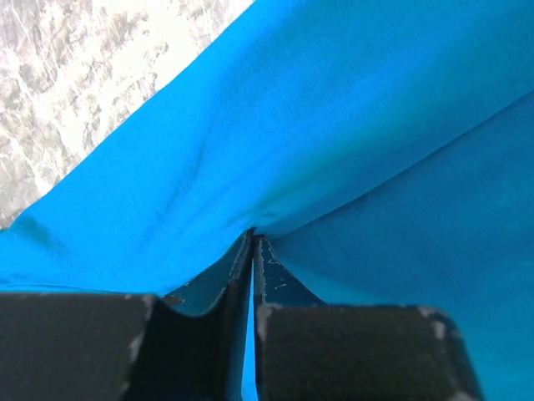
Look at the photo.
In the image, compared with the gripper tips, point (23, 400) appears lower.
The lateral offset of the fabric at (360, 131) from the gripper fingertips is 0.041 m right.
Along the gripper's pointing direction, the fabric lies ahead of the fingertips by 0.016 m.
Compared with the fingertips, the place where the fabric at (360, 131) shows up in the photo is higher.
